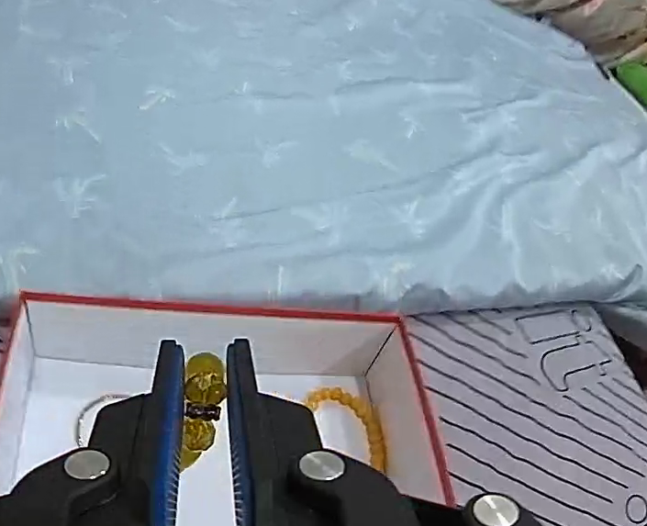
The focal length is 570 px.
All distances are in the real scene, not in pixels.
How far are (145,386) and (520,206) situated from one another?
1.296ft

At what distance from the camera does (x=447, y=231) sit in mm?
471

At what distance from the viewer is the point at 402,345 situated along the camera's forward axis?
1.126 ft

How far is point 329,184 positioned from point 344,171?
1.06 inches

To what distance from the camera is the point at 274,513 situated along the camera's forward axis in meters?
0.075

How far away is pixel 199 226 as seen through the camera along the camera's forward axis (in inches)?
15.48

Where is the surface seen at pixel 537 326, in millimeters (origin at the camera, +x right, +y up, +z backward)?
(192, -58, -477)

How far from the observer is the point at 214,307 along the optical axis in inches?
12.54

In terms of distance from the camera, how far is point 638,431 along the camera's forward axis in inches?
16.71

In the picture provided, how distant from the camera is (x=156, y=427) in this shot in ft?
0.291

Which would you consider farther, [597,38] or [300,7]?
[597,38]

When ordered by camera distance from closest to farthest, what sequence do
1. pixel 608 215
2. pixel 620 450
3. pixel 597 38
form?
pixel 620 450, pixel 608 215, pixel 597 38

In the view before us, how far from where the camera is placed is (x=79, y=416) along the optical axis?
303 mm

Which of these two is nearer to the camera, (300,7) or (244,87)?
(244,87)

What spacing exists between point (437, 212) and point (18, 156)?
0.349 m

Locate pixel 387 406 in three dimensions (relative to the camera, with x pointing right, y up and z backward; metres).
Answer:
(0.043, -0.091, -0.354)

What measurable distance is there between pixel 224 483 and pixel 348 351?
0.115 meters

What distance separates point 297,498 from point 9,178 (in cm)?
37.3

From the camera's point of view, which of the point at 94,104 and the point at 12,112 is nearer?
the point at 12,112

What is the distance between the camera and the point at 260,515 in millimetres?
74

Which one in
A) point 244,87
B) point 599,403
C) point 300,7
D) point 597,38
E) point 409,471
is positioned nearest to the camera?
point 409,471

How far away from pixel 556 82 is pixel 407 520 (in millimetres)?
946

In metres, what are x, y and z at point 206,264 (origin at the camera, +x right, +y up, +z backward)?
(-0.077, -0.001, -0.371)
